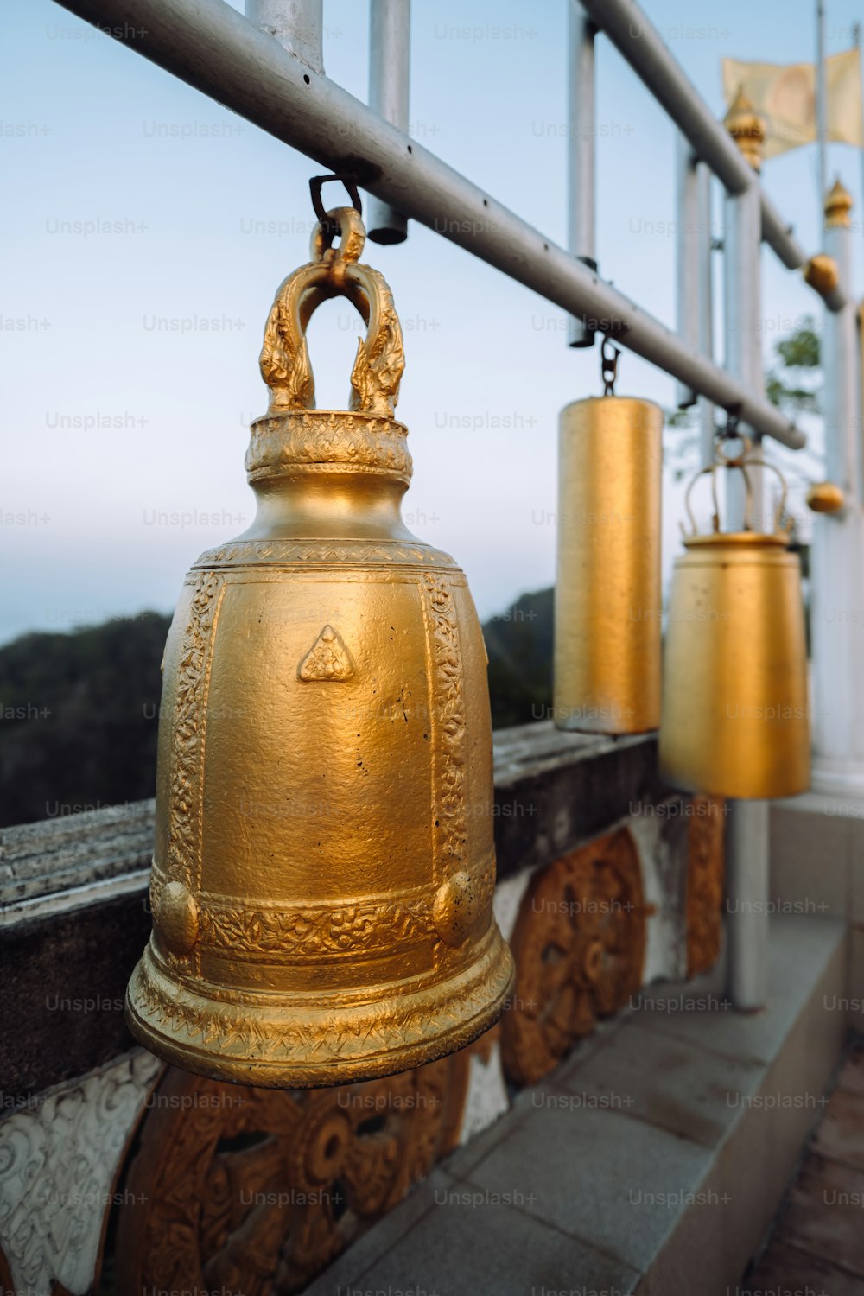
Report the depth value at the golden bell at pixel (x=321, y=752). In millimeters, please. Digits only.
624

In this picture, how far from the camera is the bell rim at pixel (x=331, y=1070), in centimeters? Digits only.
60.3

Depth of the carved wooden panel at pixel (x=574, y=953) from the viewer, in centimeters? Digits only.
158.1

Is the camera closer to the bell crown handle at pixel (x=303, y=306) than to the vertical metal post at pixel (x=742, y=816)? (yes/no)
yes

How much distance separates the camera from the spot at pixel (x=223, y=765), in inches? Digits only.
25.1

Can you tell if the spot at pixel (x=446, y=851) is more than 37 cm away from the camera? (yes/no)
yes

